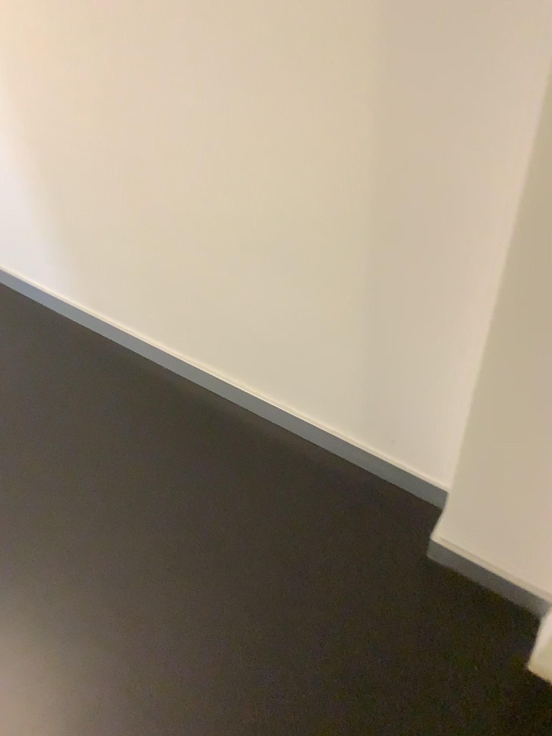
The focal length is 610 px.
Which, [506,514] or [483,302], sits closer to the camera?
[483,302]

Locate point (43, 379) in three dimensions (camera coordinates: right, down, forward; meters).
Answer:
(-0.71, 0.04, 1.85)

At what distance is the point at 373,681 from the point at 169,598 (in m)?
0.47

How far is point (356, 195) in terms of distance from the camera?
40.1 inches

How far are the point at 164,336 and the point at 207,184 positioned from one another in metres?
0.61

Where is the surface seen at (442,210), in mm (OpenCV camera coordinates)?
(255, -240, 938)

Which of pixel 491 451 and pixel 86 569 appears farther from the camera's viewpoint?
pixel 86 569

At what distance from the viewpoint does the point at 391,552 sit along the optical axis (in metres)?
1.39

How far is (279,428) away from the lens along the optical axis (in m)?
1.64

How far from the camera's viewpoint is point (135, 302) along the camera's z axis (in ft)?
5.60

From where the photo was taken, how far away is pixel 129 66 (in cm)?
115

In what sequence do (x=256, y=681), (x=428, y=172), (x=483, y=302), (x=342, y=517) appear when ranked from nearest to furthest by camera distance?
(x=428, y=172), (x=483, y=302), (x=256, y=681), (x=342, y=517)

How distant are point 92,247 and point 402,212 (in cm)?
99

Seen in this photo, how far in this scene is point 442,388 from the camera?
1189mm

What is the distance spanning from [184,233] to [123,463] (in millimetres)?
639

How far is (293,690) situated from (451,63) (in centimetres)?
113

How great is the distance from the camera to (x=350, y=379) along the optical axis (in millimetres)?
1350

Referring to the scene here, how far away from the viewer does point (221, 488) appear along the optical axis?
1.54 meters

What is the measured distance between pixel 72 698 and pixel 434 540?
810mm

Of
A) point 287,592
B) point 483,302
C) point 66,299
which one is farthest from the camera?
point 66,299

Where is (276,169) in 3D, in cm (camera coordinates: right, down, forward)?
(0, -35, 109)

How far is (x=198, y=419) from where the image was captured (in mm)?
1696

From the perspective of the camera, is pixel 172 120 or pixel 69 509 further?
pixel 69 509
